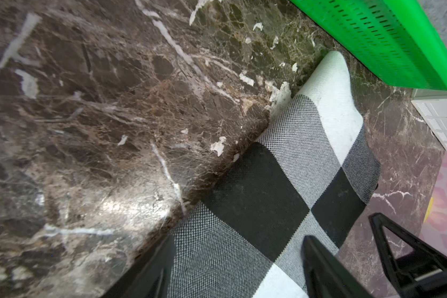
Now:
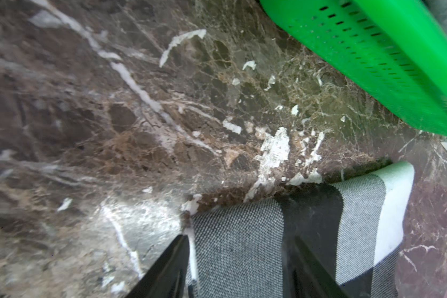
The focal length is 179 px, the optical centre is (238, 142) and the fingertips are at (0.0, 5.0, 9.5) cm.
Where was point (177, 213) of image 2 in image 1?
[208, 152]
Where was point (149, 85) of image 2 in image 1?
[182, 40]
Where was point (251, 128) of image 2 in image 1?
[262, 81]
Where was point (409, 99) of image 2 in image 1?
[383, 53]
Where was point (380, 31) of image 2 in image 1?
out of view
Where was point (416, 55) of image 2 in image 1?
[387, 3]
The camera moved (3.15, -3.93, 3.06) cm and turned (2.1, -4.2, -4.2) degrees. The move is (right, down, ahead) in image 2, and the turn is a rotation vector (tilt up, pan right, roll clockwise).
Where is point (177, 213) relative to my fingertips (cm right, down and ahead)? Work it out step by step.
Same point in image 1: (208, 152)
Lens distortion: small
With the camera's turn undone = (208, 152) rotated by (-2.1, 4.2, 4.2) degrees = (220, 157)
Shift in y = 157 − 213 = -56 px
Pixels from centre = 157 − 142 = 15 px
Depth = (focal length × move down − pixels from centre × move ahead) / shift = (179 × (-3.93) − 15 × 3.06) / (-56) = (-703.47 − 45.9) / (-56) = -749.37 / (-56) = 13.4 cm
Right of the camera ≈ -4.5 cm
Down from the camera ≈ 5.0 cm
From the fingertips = (right, down, depth) − fingertips = (-4.5, 5.0, 13.4) − (0.0, 5.0, 9.5) = (-4.5, 0.0, 3.9) cm
Would the fingertips close on that exact spot? no
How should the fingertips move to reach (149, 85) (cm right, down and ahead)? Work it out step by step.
Same point in image 1: (182, 40)
Lens distortion: small
With the camera's turn undone = (182, 40) rotated by (-2.1, 4.2, 4.2) degrees = (204, 47)
Shift in x = 204 − 149 = 55 px
Pixels from centre = 204 − 238 = -34 px
Depth = (focal length × move right − pixels from centre × move ahead) / shift = (179 × 3.15 − (-34) × 3.06) / 55 = (563.85 − (-104.04)) / 55 = 667.89 / 55 = 12.1 cm
Right of the camera ≈ -6.0 cm
Down from the camera ≈ -3.7 cm
From the fingertips = (right, down, depth) − fingertips = (-6.0, -3.7, 12.1) − (0.0, 5.0, 9.5) = (-6.0, -8.7, 2.6) cm
Would the fingertips close on that exact spot? no
